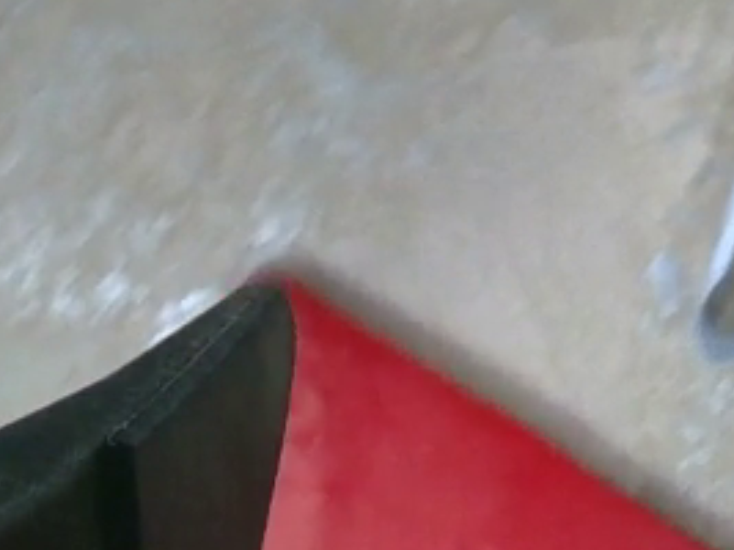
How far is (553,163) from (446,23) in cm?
4.3

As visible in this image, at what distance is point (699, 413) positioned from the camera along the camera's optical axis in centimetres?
29.7

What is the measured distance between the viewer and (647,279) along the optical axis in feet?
0.960

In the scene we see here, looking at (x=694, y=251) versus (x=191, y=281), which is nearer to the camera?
(x=694, y=251)

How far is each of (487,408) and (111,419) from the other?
0.695 ft

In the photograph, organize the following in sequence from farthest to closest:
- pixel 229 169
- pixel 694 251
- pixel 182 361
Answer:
pixel 229 169 > pixel 694 251 > pixel 182 361

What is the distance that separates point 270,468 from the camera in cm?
14.4

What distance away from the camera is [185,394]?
11.1cm

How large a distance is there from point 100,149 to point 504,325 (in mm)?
114

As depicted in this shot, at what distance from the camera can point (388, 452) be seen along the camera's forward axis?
317mm

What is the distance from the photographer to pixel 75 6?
0.315 meters

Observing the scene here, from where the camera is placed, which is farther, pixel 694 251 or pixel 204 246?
pixel 204 246

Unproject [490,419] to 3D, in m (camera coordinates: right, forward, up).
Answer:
(0.033, 0.309, -0.037)

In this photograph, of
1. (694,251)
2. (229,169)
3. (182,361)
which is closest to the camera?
(182,361)

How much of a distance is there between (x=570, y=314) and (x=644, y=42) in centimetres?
7.1

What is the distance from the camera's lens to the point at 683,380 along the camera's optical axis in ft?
0.970

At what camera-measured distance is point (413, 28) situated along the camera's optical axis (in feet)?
0.965

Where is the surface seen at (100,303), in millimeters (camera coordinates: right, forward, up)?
(-69, 331, -7)

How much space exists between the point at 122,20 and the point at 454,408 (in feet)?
0.427

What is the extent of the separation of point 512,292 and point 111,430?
0.683ft

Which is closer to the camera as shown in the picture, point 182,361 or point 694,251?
point 182,361

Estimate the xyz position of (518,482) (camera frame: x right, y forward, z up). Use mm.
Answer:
(40, 310, -53)

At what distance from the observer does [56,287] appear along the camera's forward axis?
1.093 feet
